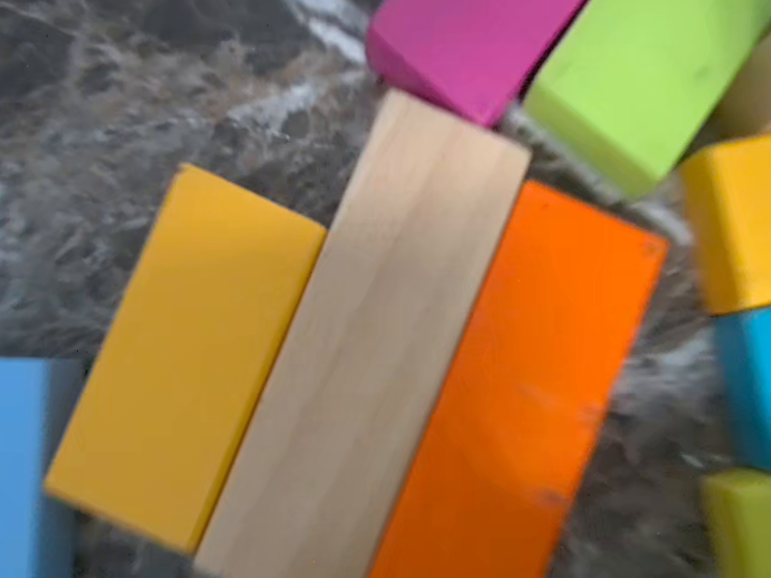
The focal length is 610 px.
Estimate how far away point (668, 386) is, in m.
0.128
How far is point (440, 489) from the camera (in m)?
0.112
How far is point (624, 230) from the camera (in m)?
0.115
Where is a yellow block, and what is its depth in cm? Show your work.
Location: (211, 298)
Edge pixels: (111, 326), (260, 390)
Size in the image = √((260 − 111)² + (390 − 326)²) = 162 px
True size ≈ 2.9 cm
Distance = focal length × true size / size in the image = 610 × 2.9 / 162 = 10.9 cm
